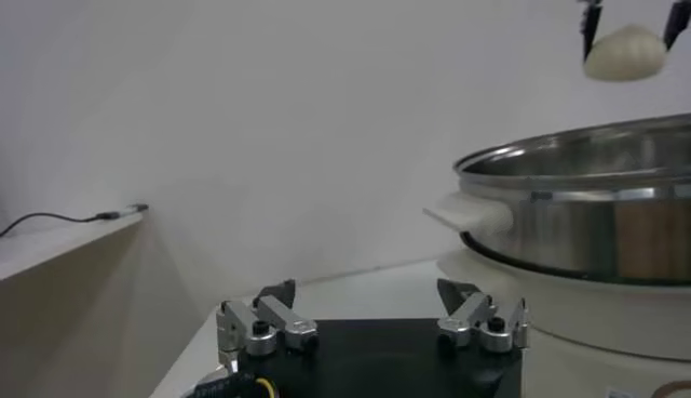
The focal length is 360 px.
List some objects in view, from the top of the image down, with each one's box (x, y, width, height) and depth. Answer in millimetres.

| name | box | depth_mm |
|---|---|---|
| stainless steel pot | [455, 114, 236, 170] | 214 |
| white shelf | [0, 213, 143, 67] | 468 |
| white electric cooker base | [438, 249, 253, 149] | 254 |

